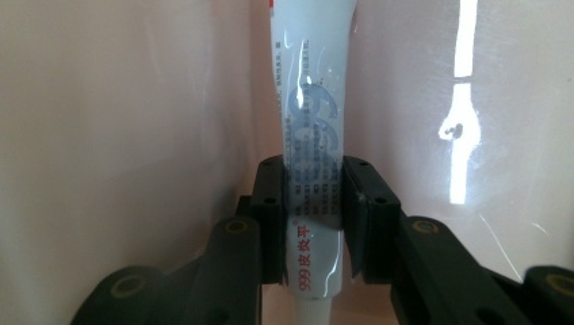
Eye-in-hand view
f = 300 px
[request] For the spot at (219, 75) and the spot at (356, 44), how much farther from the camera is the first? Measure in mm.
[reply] About 22mm
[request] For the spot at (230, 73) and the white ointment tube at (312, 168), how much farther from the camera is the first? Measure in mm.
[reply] About 56mm
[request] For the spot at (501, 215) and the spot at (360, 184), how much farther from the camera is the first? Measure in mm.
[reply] About 46mm
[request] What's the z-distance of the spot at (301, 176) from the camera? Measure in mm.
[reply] About 92mm
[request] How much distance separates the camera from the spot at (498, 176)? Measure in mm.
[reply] About 126mm
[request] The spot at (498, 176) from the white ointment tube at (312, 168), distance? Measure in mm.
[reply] About 90mm
